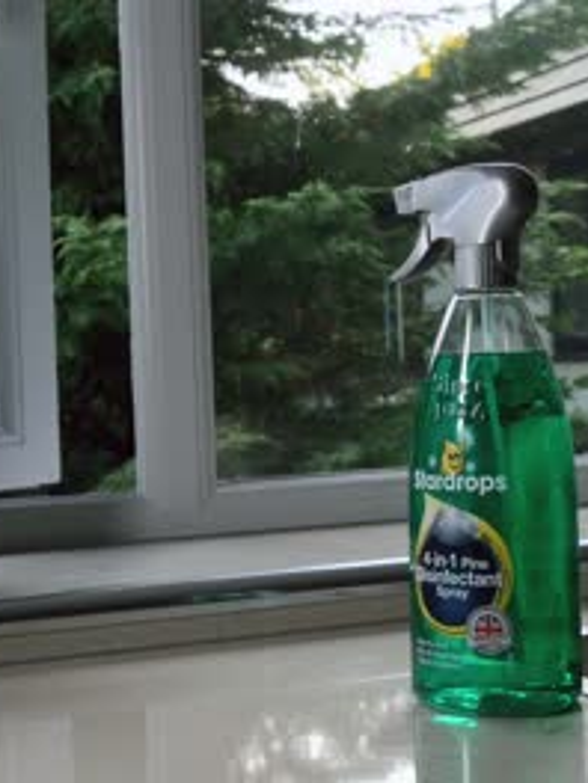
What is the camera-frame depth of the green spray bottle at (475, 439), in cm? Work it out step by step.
Opposite edges: (472, 165), (503, 717)
Real size across the line of sight ≈ 30.7 cm
Size in pixels = √((503 − 472)² + (717 − 165)²) = 553 px
Focal length ≈ 1450 px
Depth = focal length × real size / size in pixels = 1450 × 30.7 / 553 = 80.5 cm
